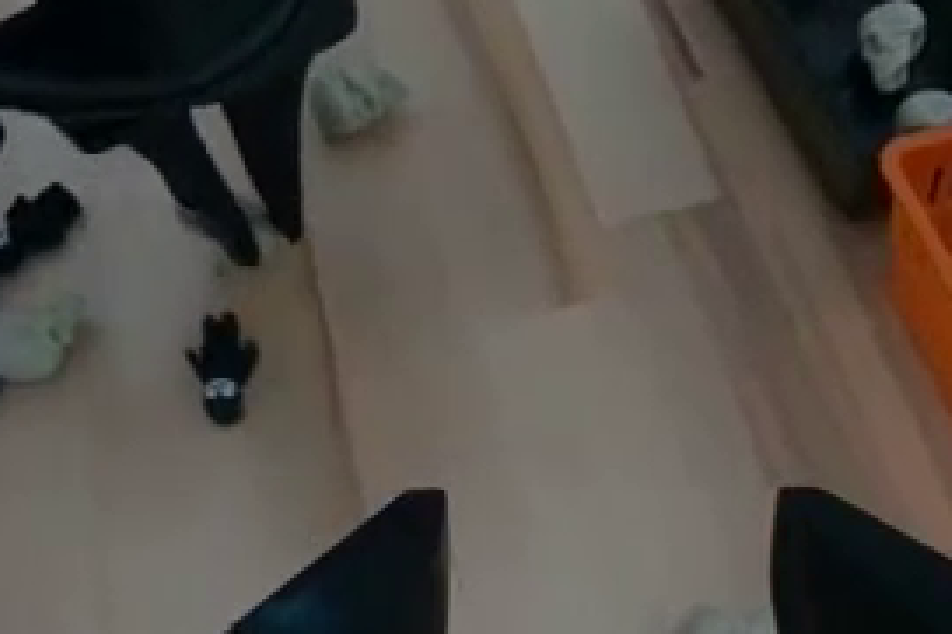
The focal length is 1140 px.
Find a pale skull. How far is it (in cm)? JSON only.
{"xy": [894, 26], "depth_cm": 37.9}
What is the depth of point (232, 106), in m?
0.320
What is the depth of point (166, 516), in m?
0.328
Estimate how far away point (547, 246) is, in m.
0.369
